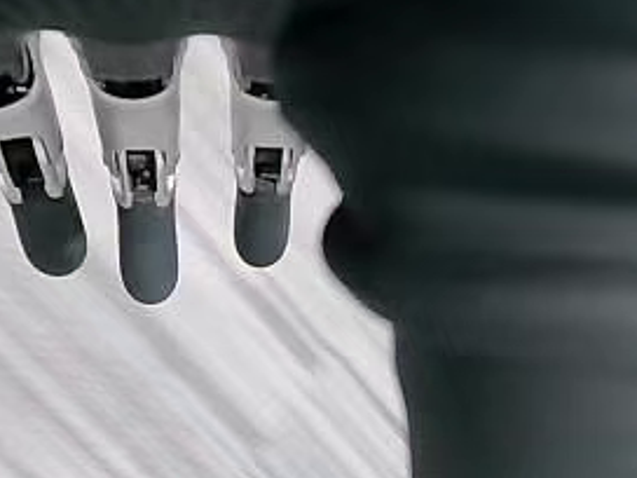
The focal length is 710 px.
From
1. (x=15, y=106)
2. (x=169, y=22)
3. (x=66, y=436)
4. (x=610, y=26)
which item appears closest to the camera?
(x=610, y=26)

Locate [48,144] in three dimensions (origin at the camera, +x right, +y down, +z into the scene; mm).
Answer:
(-50, -18, 130)

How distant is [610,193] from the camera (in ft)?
0.192

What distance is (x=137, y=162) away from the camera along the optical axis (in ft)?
0.465

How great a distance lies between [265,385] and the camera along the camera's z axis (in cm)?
70.1

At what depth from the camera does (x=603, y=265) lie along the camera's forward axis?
6.0 cm

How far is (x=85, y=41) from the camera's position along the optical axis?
0.287 feet

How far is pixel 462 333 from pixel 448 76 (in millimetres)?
21

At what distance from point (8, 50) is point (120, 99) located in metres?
0.028

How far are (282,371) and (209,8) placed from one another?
0.662 m

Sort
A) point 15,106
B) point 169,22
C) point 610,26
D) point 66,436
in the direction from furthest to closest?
1. point 66,436
2. point 15,106
3. point 169,22
4. point 610,26

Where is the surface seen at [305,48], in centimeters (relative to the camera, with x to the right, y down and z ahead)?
(-0.2, -1.6, 6.5)

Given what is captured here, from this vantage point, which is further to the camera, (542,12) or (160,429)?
(160,429)

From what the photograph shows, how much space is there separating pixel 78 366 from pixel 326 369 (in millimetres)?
288

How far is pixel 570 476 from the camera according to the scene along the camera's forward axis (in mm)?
65

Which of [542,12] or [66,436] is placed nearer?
[542,12]

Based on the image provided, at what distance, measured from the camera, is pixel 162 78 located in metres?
0.114

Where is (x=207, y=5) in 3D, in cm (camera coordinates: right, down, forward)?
(-1.2, -2.3, 7.6)

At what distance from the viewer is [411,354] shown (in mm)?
70

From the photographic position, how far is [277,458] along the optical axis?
0.687 m

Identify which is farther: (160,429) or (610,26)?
(160,429)
